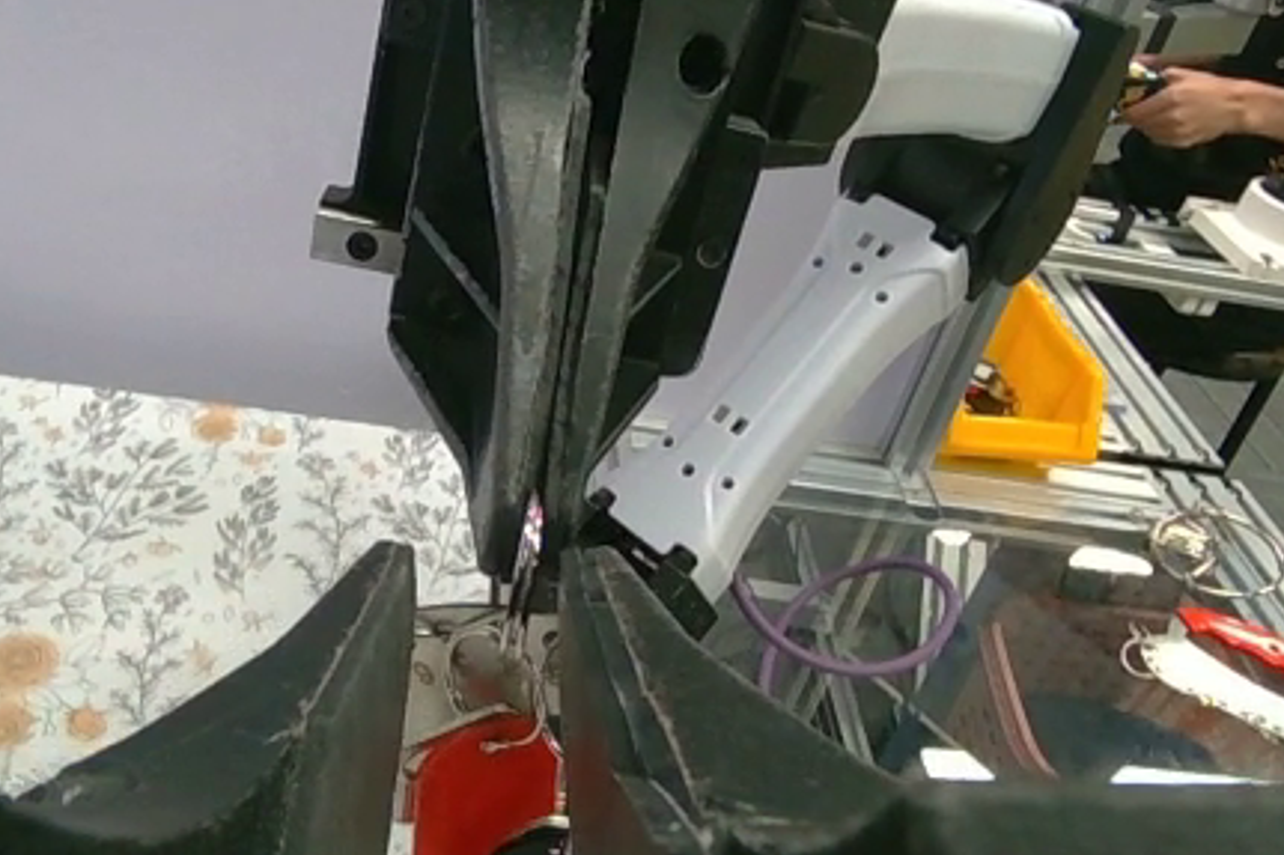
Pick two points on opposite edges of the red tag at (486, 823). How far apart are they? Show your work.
Real size ~ 1.6 cm
Endpoints: (416, 821), (529, 825)
Size in the image = sqrt((529 - 416)**2 + (825 - 821)**2) = 113 px
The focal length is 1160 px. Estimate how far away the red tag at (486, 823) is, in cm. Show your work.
Depth = focal length * real size / size in the image = 1160 * 1.6 / 113 = 16.4 cm
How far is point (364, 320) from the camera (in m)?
0.812
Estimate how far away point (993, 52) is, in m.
0.441
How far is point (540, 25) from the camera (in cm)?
17.1
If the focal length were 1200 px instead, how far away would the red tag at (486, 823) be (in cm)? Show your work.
Depth = focal length * real size / size in the image = 1200 * 1.6 / 113 = 17.0 cm
